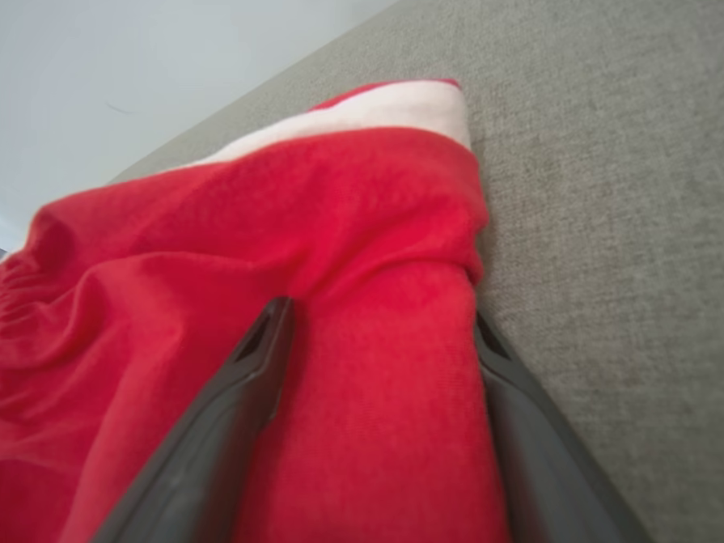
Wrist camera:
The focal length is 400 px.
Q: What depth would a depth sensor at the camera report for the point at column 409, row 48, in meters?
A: Approximately 0.175 meters.
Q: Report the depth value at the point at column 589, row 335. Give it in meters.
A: 0.076 meters, roughly.
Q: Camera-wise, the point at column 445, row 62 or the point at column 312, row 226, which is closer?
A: The point at column 312, row 226 is in front.
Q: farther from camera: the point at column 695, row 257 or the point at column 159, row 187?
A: It's the point at column 159, row 187.
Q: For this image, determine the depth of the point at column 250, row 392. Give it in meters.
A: It's 0.078 meters away.
